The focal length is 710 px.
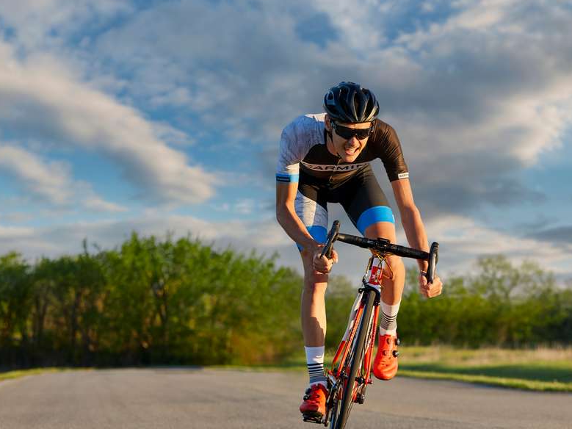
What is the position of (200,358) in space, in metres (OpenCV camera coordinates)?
(-6.64, 11.22, 56.08)

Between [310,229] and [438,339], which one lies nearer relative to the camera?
[310,229]

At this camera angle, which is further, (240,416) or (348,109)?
(240,416)

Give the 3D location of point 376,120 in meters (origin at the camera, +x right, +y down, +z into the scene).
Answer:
(0.71, -0.74, 5.50)

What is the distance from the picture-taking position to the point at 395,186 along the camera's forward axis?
592 centimetres

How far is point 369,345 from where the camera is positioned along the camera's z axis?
5.54 meters

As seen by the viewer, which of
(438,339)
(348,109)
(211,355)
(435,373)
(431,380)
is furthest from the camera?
(438,339)

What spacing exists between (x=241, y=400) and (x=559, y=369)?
17598mm

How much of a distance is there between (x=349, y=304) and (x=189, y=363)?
2281cm

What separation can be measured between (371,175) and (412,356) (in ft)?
141

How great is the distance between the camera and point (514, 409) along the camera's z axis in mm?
11319

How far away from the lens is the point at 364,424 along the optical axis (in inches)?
314

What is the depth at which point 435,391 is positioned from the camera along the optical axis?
17552 millimetres

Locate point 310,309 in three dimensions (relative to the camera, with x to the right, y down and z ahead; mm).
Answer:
(205, 788, 5918)

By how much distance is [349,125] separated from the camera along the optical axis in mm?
5258

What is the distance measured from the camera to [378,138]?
5.70 meters

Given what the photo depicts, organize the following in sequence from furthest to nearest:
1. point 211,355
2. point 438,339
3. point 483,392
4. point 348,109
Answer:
point 438,339
point 211,355
point 483,392
point 348,109

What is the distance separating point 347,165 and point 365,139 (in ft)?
1.48

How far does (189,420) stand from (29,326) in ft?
189

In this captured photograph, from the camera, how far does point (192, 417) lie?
946cm

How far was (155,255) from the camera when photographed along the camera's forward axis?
199ft

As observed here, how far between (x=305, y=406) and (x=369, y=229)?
58.3 inches

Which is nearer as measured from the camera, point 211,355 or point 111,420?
point 111,420
